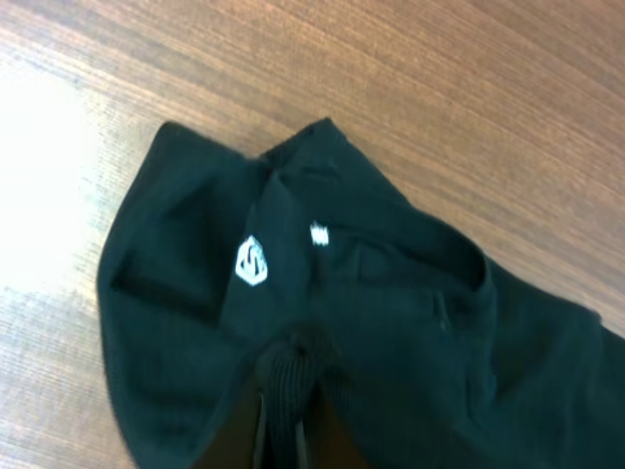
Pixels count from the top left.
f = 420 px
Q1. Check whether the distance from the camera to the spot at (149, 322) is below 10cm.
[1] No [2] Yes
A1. [1]

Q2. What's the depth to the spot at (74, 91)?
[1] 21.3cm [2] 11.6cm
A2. [1]

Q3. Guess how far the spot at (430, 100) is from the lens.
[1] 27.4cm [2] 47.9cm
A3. [1]

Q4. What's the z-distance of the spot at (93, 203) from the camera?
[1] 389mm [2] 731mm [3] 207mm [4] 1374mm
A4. [3]

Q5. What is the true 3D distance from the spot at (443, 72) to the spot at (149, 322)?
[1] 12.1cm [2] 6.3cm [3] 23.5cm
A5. [3]

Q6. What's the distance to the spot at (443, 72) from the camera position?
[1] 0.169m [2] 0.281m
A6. [2]

